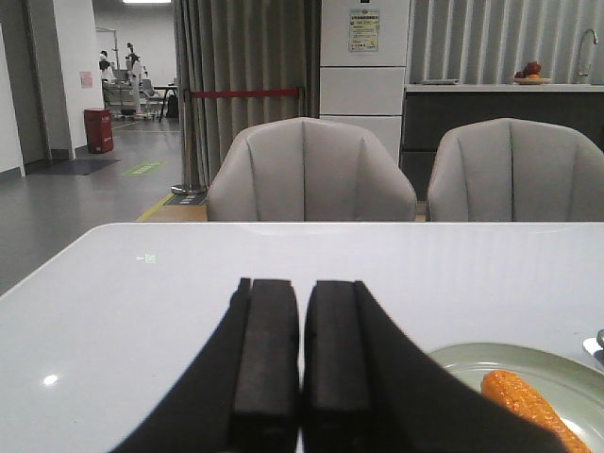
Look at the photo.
Between point 584,159 and point 228,410, the nearer to the camera turns out to be point 228,410.
From the lens, point 455,203 is about 111.3 centimeters away.
In camera coordinates, point 317,135 has a depth of 116.5 centimeters.
From where the picture was taken, point 90,284 is about 61.8 centimeters away.
Looking through the camera, point 530,175 is about 116.2 centimeters away.
